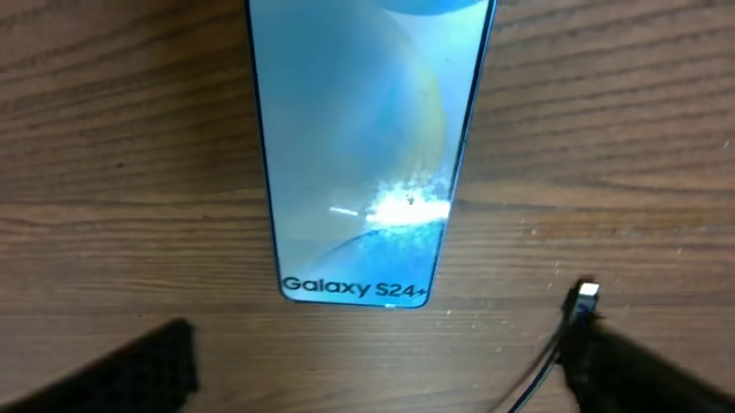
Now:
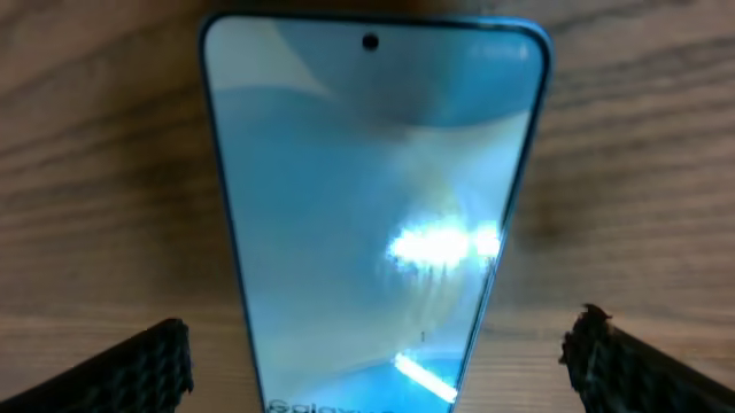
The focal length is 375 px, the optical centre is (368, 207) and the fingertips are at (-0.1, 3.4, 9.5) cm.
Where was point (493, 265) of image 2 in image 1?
[464, 136]
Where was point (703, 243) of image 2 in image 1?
[625, 120]
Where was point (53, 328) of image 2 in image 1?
[101, 216]
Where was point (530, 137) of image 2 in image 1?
[487, 23]
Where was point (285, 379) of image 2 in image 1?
[297, 251]
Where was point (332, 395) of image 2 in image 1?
[335, 269]
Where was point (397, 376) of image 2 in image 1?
[390, 246]
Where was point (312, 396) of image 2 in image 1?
[319, 271]
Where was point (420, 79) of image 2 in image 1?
out of view
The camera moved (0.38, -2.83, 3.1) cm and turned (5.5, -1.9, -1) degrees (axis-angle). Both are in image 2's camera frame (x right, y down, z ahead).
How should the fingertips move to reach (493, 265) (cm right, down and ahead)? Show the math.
In image 1: (464, 136)
Lens distortion: small
Without the rotation = (464, 136) rotated by (-5.5, 1.9, 1) degrees = (477, 174)
Disparity in y = 174 − 265 = -91 px
Pixels from centre = 174 − 207 = -33 px
Depth = (focal length × move down − pixels from centre × move ahead) ÷ disparity = (375 × (-2.83) − (-33) × 3.1) ÷ (-91) = (-1061.25 − (-102.3)) ÷ (-91) = -958.95 ÷ (-91) = 10.5 cm
Right of the camera = (x − centre x) × depth ÷ focal length = (493 − 368) × 10.5 ÷ 375 = 3.5 cm
Down from the camera = (y − centre y) × depth ÷ focal length = (265 − 207) × 10.5 ÷ 375 = 1.6 cm
Offset = (right, down, depth) − fingertips = (3.5, 1.6, 10.5) − (-0.1, 3.4, 9.5) = (3.6, -1.8, 1.0) cm
Between the fingers? no
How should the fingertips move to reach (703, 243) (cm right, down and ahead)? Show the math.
In image 1: (625, 120)
Lens distortion: small
Without the rotation = (625, 120) rotated by (-5.5, 1.9, 1) degrees = (640, 160)
Disparity in y = 160 − 243 = -83 px
Pixels from centre = 160 − 207 = -47 px
Depth = (focal length × move down − pixels from centre × move ahead) ÷ disparity = (375 × (-2.83) − (-47) × 3.1) ÷ (-83) = (-1061.25 − (-145.7)) ÷ (-83) = -915.55 ÷ (-83) = 11.0 cm
Right of the camera ≈ 10.0 cm
Down from the camera ≈ 1.1 cm
Offset = (right, down, depth) − fingertips = (10.0, 1.1, 11.0) − (-0.1, 3.4, 9.5) = (10.1, -2.3, 1.5) cm
Between the fingers? no
